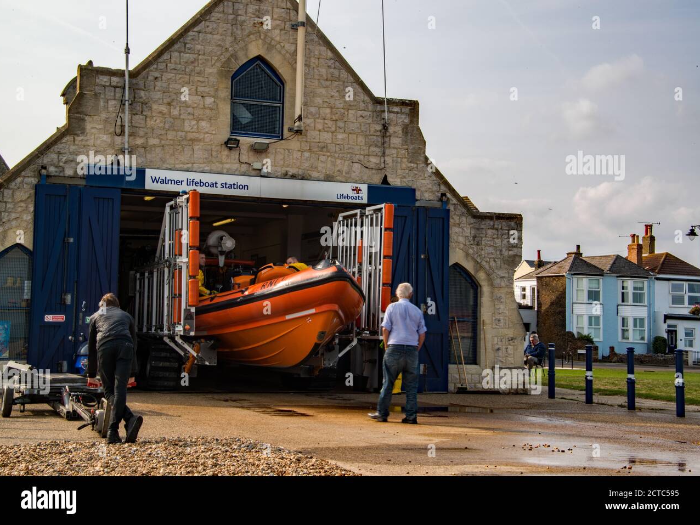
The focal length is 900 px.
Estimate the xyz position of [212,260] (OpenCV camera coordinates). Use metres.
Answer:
(-2.69, -0.04, 17.58)

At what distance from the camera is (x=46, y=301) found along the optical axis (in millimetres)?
15281

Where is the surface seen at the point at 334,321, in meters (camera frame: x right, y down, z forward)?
(-0.25, 0.93, 14.22)

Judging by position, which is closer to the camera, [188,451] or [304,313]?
[188,451]

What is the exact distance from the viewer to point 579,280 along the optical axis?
57.2 m

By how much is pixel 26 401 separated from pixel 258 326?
173 inches

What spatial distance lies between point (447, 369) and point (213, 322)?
16.8ft

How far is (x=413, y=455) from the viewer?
28.6 feet

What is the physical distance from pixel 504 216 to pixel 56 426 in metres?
11.4

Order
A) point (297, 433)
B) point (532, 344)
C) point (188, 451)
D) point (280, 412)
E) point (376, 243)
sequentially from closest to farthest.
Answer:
point (188, 451) < point (297, 433) < point (280, 412) < point (376, 243) < point (532, 344)

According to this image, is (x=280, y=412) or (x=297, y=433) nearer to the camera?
(x=297, y=433)

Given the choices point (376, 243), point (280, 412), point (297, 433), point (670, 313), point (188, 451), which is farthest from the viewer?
point (670, 313)

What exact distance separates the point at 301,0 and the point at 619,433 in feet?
32.7

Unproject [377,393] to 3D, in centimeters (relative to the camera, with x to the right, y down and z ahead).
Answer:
(55, 257, 1770)

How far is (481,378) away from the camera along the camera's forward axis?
18672 millimetres

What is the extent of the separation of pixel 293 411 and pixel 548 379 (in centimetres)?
646

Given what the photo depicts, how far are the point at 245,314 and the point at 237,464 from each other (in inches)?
298

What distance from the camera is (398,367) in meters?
11.9

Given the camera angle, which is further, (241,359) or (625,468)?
(241,359)

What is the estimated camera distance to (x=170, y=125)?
53.4ft

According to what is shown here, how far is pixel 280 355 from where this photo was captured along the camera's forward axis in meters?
15.3

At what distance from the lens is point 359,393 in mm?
17625

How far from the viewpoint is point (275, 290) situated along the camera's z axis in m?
14.5
